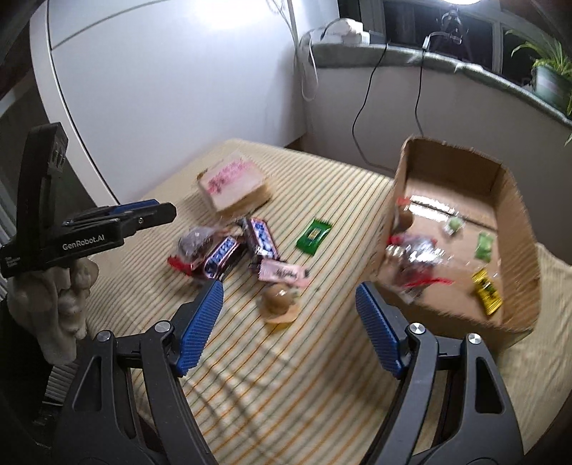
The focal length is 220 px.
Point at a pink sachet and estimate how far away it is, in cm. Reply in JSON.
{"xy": [272, 272], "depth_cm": 20.9}
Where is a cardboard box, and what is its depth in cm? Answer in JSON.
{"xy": [463, 180], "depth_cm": 25.4}
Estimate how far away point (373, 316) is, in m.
0.086
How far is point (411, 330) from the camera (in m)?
0.068
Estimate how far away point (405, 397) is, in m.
0.040
